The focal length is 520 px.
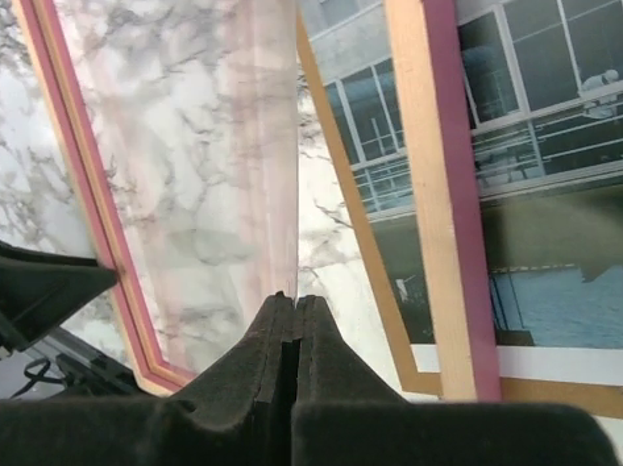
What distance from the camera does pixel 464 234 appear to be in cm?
18.3

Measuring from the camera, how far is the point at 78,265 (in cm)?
41.1

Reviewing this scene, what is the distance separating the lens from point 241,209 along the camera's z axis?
0.999 feet

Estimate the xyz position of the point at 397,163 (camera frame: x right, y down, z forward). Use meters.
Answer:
(0.036, -0.029, 0.216)

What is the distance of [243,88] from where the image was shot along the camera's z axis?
10.62 inches

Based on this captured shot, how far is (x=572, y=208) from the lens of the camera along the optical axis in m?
0.173

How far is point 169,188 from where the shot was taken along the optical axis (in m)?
0.351

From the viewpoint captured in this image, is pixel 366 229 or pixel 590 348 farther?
pixel 366 229

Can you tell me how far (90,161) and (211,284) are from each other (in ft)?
0.476

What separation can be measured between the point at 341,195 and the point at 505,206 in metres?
0.082

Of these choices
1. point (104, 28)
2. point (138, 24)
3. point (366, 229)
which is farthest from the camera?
point (104, 28)

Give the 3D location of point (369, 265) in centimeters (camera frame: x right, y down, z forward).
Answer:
(2.8, 1.5, 24.7)

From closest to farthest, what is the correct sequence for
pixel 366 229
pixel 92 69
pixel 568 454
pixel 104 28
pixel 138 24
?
pixel 568 454 → pixel 366 229 → pixel 138 24 → pixel 104 28 → pixel 92 69

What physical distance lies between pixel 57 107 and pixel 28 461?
419mm

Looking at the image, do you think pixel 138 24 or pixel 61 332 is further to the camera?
pixel 61 332

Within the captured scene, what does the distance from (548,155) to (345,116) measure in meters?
0.087

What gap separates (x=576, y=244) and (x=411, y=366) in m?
0.105

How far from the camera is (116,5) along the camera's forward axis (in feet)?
1.062

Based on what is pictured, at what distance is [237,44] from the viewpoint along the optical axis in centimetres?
26.2

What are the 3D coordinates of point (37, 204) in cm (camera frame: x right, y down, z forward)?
(-28.4, -2.9, 53.9)

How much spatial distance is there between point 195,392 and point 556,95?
0.147 metres

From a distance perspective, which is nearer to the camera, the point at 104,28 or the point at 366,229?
the point at 366,229

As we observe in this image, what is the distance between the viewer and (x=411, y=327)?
0.789 ft
